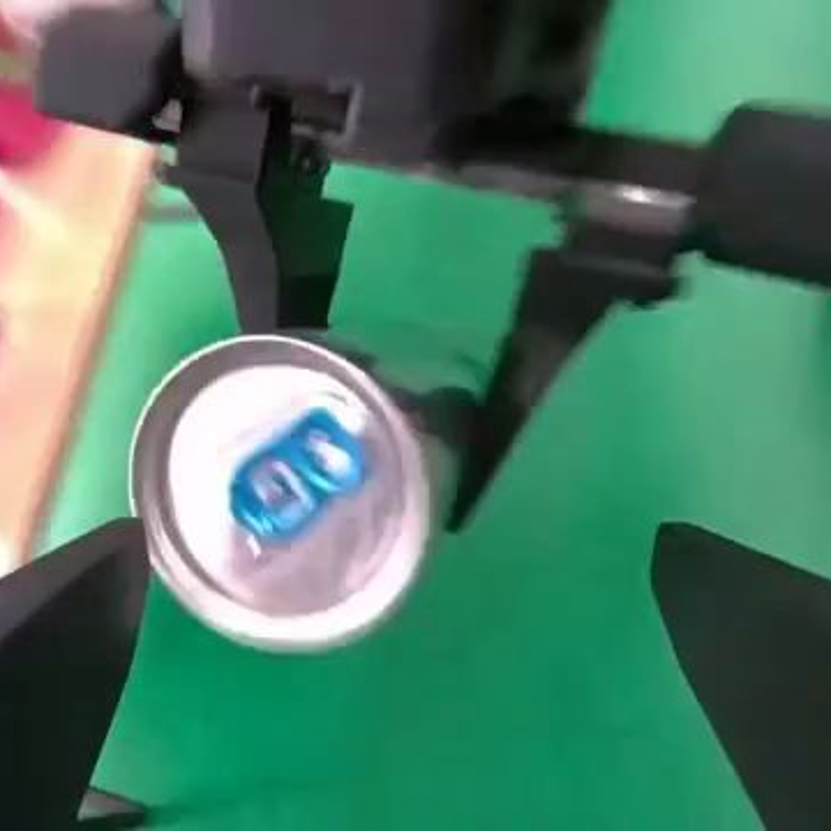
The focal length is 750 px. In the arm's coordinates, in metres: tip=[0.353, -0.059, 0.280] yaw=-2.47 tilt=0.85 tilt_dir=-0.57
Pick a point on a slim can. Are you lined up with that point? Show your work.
Slim can: pixel (282, 485)
Where the gripper would land, going straight down: (424, 572)
Error right in the picture ≈ -0.022 m
Error up in the picture ≈ 0.015 m
Picture right, in the arm's axes = (cos(yaw), sin(yaw)) = (cos(-2.47), sin(-2.47)) = (-0.783, -0.622)
Picture up, in the arm's axes = (-sin(yaw), cos(yaw)) = (0.622, -0.783)
Move = error right × picture right + error up × picture up = -0.022 × (-0.783, -0.622) + 0.015 × (0.622, -0.783) = (0.027, 0.002) m
New position = tip + move = (0.353, -0.059) + (0.027, 0.002) = (0.380, -0.057) m
Length of the move = √(0.027² + 0.002²) = 0.027 m
Lined up (within 0.02 m)? 0.027 ≥ 0.02, so no
